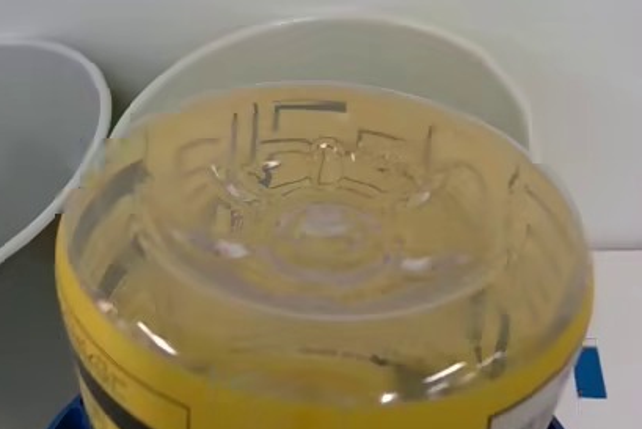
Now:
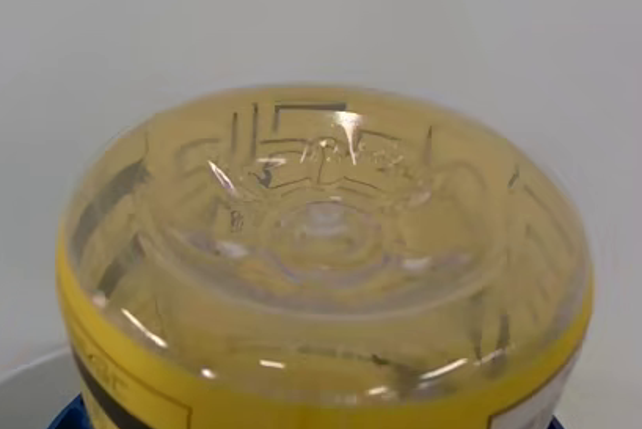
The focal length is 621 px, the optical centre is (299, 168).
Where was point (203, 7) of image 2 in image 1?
out of view
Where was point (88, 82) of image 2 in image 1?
out of view
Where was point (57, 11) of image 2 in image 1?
out of view
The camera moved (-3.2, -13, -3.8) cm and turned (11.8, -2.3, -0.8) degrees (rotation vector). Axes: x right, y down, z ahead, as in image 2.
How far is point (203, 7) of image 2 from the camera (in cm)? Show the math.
In image 1: out of view, so can't triangulate
Depth ~ 30.4 cm
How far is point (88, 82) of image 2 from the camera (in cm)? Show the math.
In image 1: out of view, so can't triangulate
Depth ~ 33.3 cm
